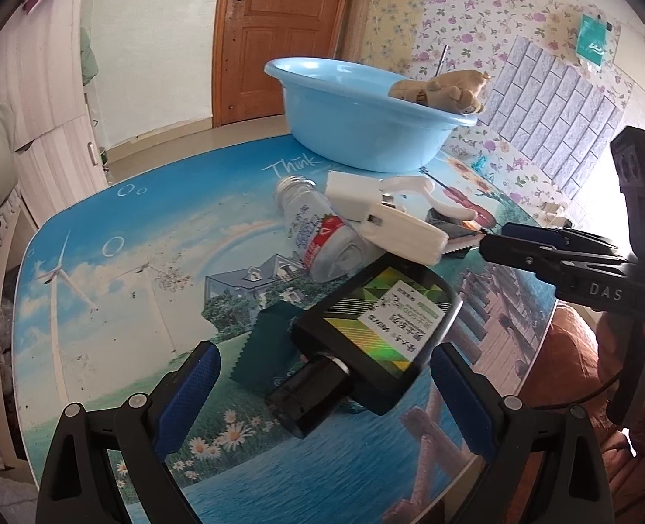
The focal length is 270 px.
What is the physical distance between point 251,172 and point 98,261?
0.162 m

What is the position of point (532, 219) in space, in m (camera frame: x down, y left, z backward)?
(-0.063, -0.302, -0.297)

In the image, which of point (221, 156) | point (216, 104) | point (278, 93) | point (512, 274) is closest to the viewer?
point (512, 274)

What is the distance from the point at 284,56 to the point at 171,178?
1.661 meters

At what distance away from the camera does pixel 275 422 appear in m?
0.111

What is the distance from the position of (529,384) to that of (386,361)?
0.437 feet

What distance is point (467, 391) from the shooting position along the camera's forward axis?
0.237 feet

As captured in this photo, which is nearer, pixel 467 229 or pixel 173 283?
pixel 173 283

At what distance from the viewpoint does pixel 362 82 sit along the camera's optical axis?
343mm

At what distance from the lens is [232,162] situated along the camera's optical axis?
254 mm

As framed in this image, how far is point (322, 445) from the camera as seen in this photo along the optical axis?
0.349ft

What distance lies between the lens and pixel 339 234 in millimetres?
148

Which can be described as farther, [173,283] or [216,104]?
[216,104]

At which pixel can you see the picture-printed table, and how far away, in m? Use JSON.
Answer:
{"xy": [126, 282], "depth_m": 0.146}

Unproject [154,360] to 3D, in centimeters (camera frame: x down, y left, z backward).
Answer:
(5.3, 9.2, -11.8)

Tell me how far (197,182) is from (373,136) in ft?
0.549

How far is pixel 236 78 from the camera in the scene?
1285mm

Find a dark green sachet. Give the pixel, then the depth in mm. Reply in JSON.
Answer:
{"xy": [266, 348], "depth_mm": 126}

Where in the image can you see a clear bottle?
(314, 234)

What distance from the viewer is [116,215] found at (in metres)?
0.184

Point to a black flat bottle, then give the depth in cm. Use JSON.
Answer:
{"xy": [380, 326], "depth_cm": 12.2}
